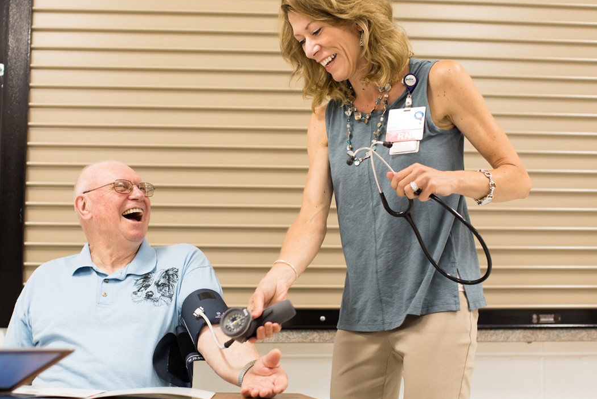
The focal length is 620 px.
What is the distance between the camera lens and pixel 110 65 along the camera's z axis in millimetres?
2472

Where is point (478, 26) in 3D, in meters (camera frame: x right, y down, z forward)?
(0.75, -0.72, 2.61)

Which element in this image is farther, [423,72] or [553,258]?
[553,258]

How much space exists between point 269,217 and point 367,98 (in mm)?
838

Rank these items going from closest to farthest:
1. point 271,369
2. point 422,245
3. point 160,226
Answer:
point 271,369 < point 422,245 < point 160,226

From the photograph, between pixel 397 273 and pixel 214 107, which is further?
pixel 214 107

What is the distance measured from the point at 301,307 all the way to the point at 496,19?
144 cm

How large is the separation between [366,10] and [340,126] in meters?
0.34

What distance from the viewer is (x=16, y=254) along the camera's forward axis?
2362mm

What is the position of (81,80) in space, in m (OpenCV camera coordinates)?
(-0.88, -0.48, 2.46)

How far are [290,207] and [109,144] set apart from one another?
771mm

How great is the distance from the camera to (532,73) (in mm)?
2604

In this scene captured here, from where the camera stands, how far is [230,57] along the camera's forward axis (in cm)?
252

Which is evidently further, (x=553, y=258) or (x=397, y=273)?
(x=553, y=258)

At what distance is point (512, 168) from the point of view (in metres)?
1.65

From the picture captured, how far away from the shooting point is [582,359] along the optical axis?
8.47 feet

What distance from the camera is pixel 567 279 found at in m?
2.58

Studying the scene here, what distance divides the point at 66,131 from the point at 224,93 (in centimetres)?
65

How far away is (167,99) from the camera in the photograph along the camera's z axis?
2.49 metres

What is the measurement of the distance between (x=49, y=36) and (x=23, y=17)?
0.40 ft

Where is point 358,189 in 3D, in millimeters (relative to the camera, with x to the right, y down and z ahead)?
(172, -28, 1773)

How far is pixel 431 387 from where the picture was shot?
1576 mm

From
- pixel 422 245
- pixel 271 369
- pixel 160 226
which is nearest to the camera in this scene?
pixel 271 369
